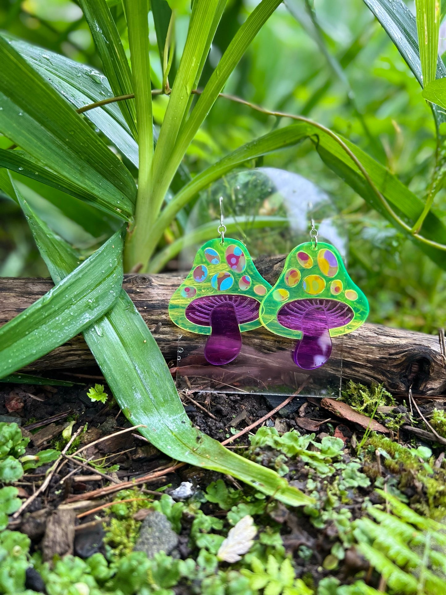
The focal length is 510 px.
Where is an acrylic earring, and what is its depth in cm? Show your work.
Location: (220, 296)
Edges: (213, 364), (221, 199)
Apparent size = √((221 - 213)² + (364 - 199)²) = 165 px
Actual size ≈ 6.6 cm
Depth = focal length · actual size / apparent size = 510 · 6.6 / 165 = 20.4 cm
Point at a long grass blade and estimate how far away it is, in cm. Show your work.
Location: (159, 392)
Edges: (31, 218), (288, 504)
Apparent size = √((288 - 31)² + (504 - 218)²) = 385 px
Actual size ≈ 14.2 cm
Depth = focal length · actual size / apparent size = 510 · 14.2 / 385 = 18.8 cm
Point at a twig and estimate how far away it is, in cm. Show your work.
Location: (125, 484)
Edges: (64, 502), (184, 464)
Apparent size = √((184 - 64)² + (502 - 464)²) = 126 px
Actual size ≈ 4.3 cm
Depth = focal length · actual size / apparent size = 510 · 4.3 / 126 = 17.4 cm
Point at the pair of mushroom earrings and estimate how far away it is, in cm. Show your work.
Location: (258, 303)
Edges: (172, 295), (367, 303)
Apparent size = √((367 - 172)² + (303 - 295)²) = 195 px
Actual size ≈ 7.7 cm
Depth = focal length · actual size / apparent size = 510 · 7.7 / 195 = 20.1 cm
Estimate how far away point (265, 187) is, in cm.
27.2
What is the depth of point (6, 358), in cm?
17.2
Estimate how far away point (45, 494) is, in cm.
17.1
